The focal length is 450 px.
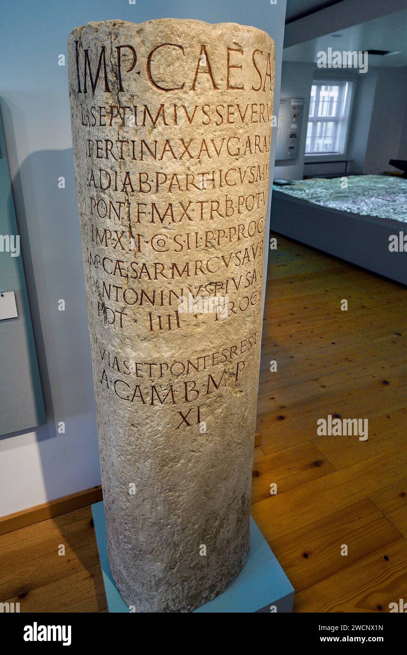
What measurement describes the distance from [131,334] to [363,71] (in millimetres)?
11626

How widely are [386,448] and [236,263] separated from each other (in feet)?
6.64

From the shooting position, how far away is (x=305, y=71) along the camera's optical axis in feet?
29.9

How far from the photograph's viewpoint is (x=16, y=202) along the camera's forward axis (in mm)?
1744

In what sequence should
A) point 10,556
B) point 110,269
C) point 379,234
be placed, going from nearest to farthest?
point 110,269 < point 10,556 < point 379,234

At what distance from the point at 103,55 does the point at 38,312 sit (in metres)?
1.14

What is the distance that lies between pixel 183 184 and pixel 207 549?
1.28 meters

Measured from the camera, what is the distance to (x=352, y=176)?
893 centimetres

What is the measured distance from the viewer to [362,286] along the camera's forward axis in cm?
533

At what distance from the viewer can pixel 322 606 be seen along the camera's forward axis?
1.92 meters

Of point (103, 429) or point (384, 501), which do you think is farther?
point (384, 501)

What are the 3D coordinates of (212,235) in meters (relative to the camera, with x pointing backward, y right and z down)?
(-1.23, 0.02, -0.25)

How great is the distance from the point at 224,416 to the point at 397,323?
3451mm

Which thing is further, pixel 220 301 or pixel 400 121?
pixel 400 121

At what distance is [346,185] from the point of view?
784 cm

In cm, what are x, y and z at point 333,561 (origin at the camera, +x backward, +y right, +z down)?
(-212, 61, 110)

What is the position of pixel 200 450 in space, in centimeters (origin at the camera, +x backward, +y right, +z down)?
(-148, -1, 40)

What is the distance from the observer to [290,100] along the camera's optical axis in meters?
9.06

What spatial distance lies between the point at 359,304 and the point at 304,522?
304 centimetres

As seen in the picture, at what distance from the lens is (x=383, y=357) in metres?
3.79

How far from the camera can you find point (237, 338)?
1.42 metres

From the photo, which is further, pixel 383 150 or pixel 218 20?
pixel 383 150

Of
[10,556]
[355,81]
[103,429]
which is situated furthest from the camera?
[355,81]
